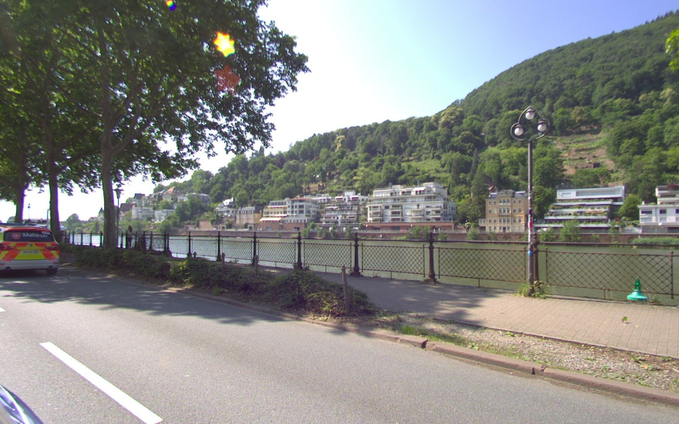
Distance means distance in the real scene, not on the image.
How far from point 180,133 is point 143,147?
521 cm

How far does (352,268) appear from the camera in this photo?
11.9 meters

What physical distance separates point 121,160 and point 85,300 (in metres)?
27.9

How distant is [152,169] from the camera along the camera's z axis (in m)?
33.0

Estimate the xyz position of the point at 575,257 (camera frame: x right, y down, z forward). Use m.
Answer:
(4.89, 0.92, 8.20)

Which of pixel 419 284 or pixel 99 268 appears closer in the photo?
pixel 419 284

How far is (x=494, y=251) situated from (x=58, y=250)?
12.5 meters

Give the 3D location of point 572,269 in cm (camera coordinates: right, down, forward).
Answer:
(482, 115, 819)

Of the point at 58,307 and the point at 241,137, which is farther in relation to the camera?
the point at 241,137

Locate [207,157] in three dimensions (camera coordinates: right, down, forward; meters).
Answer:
(-8.46, -3.39, 24.87)

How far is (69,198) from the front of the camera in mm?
50051

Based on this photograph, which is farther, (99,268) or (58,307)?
(99,268)

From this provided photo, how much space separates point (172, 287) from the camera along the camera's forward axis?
10187mm

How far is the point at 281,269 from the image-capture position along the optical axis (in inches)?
560

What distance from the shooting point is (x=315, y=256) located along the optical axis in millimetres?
12980

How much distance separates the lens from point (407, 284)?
10278 millimetres

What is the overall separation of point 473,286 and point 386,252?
251cm

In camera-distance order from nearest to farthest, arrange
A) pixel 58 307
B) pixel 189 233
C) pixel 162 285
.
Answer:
pixel 58 307
pixel 162 285
pixel 189 233

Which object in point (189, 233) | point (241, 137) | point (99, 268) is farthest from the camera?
point (241, 137)

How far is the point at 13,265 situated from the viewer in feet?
35.3

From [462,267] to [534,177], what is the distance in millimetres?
2733

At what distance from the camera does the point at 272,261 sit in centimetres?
1446

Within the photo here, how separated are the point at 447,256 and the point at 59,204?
1081 inches
